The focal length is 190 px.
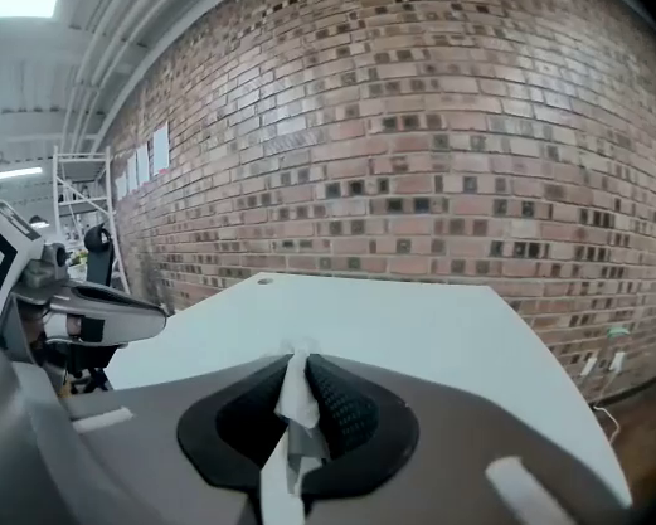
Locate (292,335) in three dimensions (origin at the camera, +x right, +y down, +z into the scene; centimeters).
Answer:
(-6.4, 13.7, 33.8)

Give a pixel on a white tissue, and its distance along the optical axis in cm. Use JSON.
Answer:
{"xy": [297, 399], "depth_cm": 8.1}

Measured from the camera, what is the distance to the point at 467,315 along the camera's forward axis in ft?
1.20

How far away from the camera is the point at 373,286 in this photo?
56.1cm

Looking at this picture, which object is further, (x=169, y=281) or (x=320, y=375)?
(x=169, y=281)

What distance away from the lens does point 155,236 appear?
3.282ft

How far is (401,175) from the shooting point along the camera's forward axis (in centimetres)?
51.8

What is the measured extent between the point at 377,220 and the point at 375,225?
0.02 m

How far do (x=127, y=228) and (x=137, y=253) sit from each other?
304 mm

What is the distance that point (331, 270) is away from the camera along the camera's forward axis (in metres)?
0.66

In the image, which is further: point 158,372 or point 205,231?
point 205,231

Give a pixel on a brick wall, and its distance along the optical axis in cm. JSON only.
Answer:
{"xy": [401, 134], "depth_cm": 48.4}

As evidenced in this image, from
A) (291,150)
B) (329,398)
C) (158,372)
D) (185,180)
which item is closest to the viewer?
(329,398)

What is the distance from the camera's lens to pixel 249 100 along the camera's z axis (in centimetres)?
57.6

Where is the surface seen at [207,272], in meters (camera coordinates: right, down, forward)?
(-0.635, 0.055, 0.880)

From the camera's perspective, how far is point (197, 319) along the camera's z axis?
1.245ft

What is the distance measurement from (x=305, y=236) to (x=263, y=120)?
0.47 m

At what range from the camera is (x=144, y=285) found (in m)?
1.26

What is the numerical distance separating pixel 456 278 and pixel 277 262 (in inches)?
24.46
